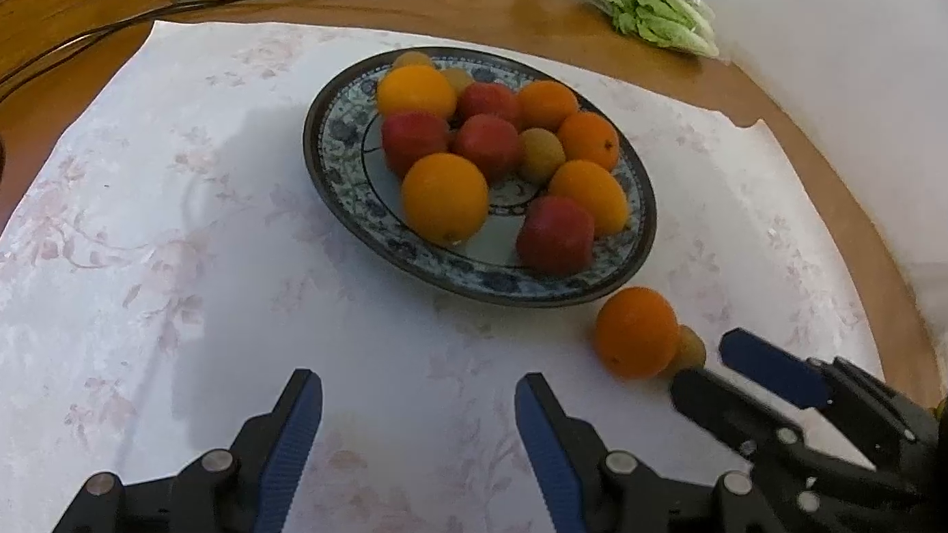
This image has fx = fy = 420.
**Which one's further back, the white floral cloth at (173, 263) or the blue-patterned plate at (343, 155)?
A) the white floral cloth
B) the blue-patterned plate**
B

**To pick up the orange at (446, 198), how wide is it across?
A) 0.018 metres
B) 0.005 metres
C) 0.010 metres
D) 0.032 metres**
D

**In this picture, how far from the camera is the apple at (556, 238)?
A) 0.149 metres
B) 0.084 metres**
A

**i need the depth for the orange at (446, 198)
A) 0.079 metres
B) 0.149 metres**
B

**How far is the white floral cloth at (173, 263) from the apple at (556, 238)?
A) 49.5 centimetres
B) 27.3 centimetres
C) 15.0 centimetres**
C

